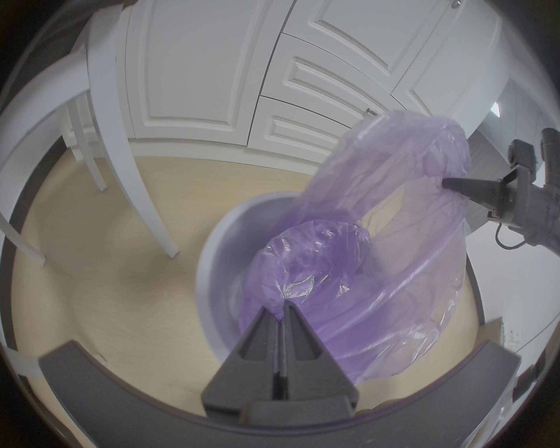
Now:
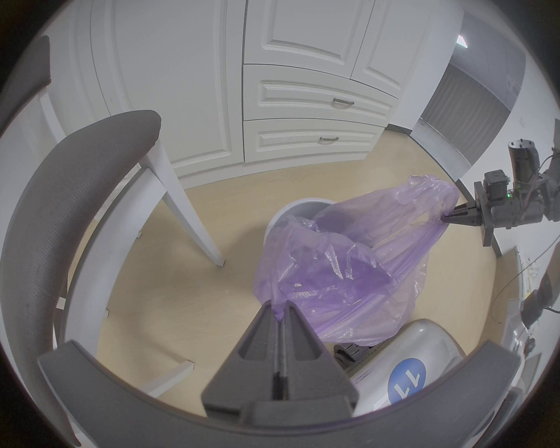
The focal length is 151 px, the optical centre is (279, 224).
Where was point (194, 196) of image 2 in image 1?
[177, 166]
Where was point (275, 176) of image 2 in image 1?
[277, 175]
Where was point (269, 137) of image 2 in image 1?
[283, 126]
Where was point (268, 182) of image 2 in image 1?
[267, 178]
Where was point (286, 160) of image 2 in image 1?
[294, 161]
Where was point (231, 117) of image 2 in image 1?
[247, 87]
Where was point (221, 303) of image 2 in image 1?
[154, 305]
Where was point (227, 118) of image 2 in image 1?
[242, 86]
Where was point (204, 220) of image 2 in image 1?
[175, 196]
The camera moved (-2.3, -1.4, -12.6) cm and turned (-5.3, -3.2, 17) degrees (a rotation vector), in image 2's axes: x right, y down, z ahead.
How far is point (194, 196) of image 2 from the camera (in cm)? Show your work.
In image 1: (177, 166)
Lens distortion: too large to triangulate
Depth ≈ 58.3 cm
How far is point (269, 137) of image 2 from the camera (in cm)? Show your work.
In image 1: (283, 126)
Lens distortion: too large to triangulate
Depth ≈ 53.7 cm
